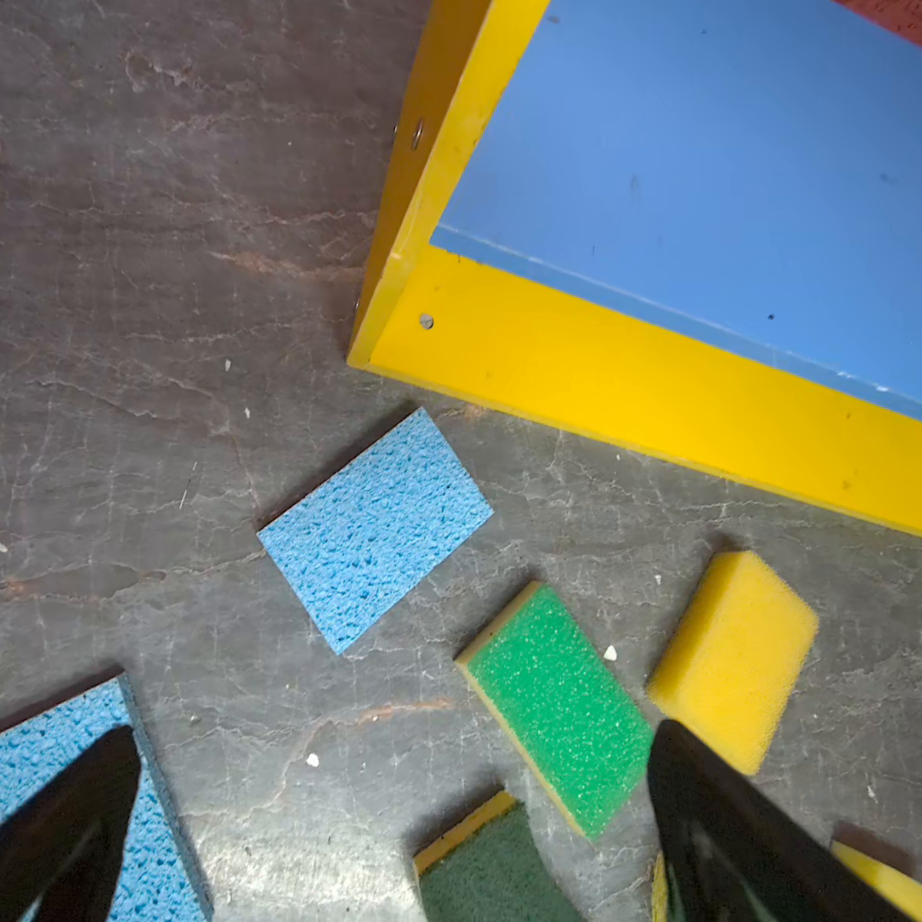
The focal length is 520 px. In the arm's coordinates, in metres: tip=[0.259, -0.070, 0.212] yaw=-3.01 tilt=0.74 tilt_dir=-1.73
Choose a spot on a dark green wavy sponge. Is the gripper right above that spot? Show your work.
Dark green wavy sponge: at (483, 872)
Where the gripper would land: (302, 642)
Error right in the image ~ 0.094 m
Error up in the image ~ -0.106 m
Image right, in the arm's axes = (cos(yaw), sin(yaw)) = (cos(-3.01), sin(-3.01)) = (-0.991, -0.131)
Image up, in the arm's axes = (-sin(yaw), cos(yaw)) = (0.131, -0.991)
Move = error right * image right + error up * image up = 0.094 * (-0.991, -0.131) + (-0.106) * (0.131, -0.991) = (-0.107, 0.093) m
New position = tip + move = (0.259, -0.070) + (-0.107, 0.093) = (0.152, 0.023) m
Distance to move = sqrt((-0.107)**2 + 0.093**2) = 0.142 m
Lined up (within 0.02 m)? 0.142 >= 0.02, so no
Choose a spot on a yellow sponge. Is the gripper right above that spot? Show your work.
Yellow sponge: at (724, 680)
Where the gripper would land: (302, 642)
Error right in the image ~ 0.253 m
Error up in the image ~ -0.025 m
Image right, in the arm's axes = (cos(yaw), sin(yaw)) = (cos(-3.01), sin(-3.01)) = (-0.991, -0.131)
Image up, in the arm's axes = (-sin(yaw), cos(yaw)) = (0.131, -0.991)
Move = error right * image right + error up * image up = 0.253 * (-0.991, -0.131) + (-0.025) * (0.131, -0.991) = (-0.254, -0.008) m
New position = tip + move = (0.259, -0.070) + (-0.254, -0.008) = (0.005, -0.078) m
Distance to move = sqrt((-0.254)**2 + (-0.008)**2) = 0.254 m
Lined up (within 0.02 m)? 0.254 >= 0.02, so no
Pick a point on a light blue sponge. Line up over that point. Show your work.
Light blue sponge: at (355, 545)
Where the gripper would land: (302, 642)
Error right in the image ~ 0.027 m
Error up in the image ~ 0.048 m
Image right, in the arm's axes = (cos(yaw), sin(yaw)) = (cos(-3.01), sin(-3.01)) = (-0.991, -0.131)
Image up, in the arm's axes = (-sin(yaw), cos(yaw)) = (0.131, -0.991)
Move = error right * image right + error up * image up = 0.027 * (-0.991, -0.131) + 0.048 * (0.131, -0.991) = (-0.020, -0.051) m
New position = tip + move = (0.259, -0.070) + (-0.020, -0.051) = (0.239, -0.121) m
Distance to move = sqrt((-0.020)**2 + (-0.051)**2) = 0.055 m
Lined up before moving (within 0.02 m)? 0.055 >= 0.02, so no
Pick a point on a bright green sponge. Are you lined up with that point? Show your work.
Bright green sponge: at (549, 689)
Where the gripper would land: (302, 642)
Error right in the image ~ 0.139 m
Error up in the image ~ -0.026 m
Image right, in the arm's axes = (cos(yaw), sin(yaw)) = (cos(-3.01), sin(-3.01)) = (-0.991, -0.131)
Image up, in the arm's axes = (-sin(yaw), cos(yaw)) = (0.131, -0.991)
Move = error right * image right + error up * image up = 0.139 * (-0.991, -0.131) + (-0.026) * (0.131, -0.991) = (-0.141, 0.008) m
New position = tip + move = (0.259, -0.070) + (-0.141, 0.008) = (0.118, -0.062) m
Distance to move = sqrt((-0.141)**2 + 0.008**2) = 0.141 m
Lined up (within 0.02 m)? 0.141 >= 0.02, so no
